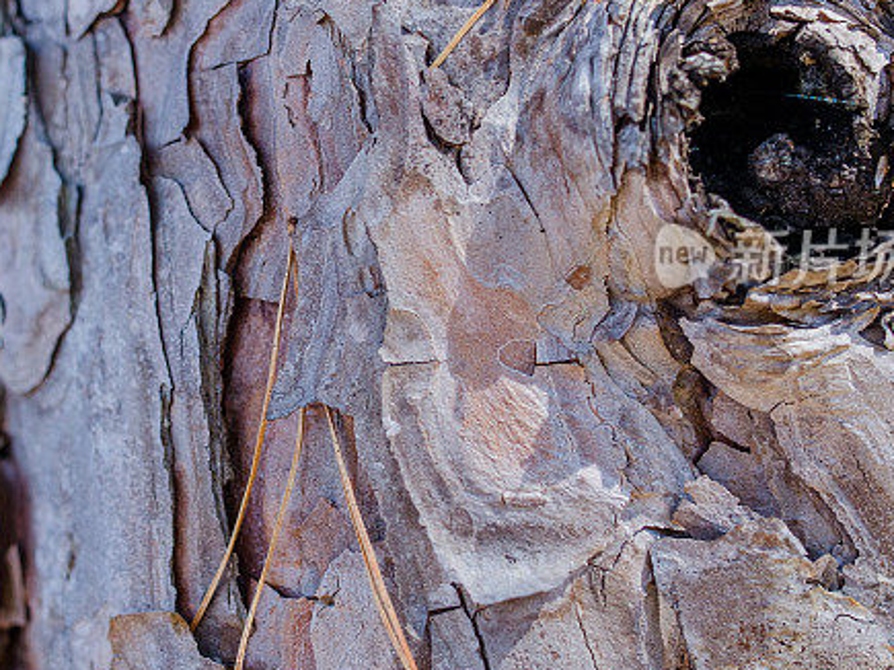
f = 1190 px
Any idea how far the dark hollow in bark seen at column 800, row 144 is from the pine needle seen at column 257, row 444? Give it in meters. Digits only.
0.132
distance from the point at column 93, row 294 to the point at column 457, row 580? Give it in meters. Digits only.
0.108
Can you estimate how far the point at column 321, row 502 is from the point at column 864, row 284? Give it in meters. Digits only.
0.121
